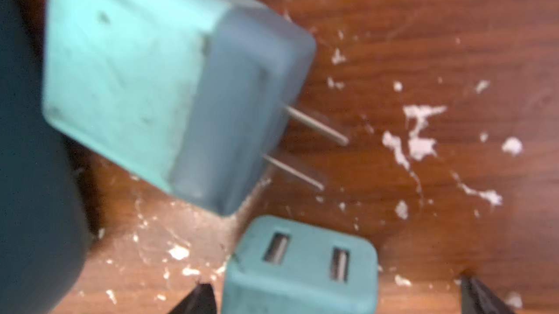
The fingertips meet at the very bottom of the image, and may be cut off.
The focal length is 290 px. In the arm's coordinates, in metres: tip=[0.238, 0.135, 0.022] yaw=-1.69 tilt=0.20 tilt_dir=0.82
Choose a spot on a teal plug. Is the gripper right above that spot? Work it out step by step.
Teal plug: pixel (299, 297)
Spot straight below the gripper: (337, 303)
Gap right in the picture ≈ -0.008 m
Gap up in the picture ≈ 0.018 m
Picture right, in the arm's axes = (cos(yaw), sin(yaw)) = (cos(-1.69), sin(-1.69)) = (-0.119, -0.993)
Picture up, in the arm's axes = (-sin(yaw), cos(yaw)) = (0.993, -0.119)
Move = gap right × picture right + gap up × picture up = -0.008 × (-0.119, -0.993) + 0.018 × (0.993, -0.119) = (0.019, 0.006) m
New position = tip + move = (0.238, 0.135) + (0.019, 0.006) = (0.257, 0.141) m
Length of the move = √(0.019² + 0.006²) = 0.01992 m
Lined up (within 0.02 m)? 0.01992 < 0.02, so yes
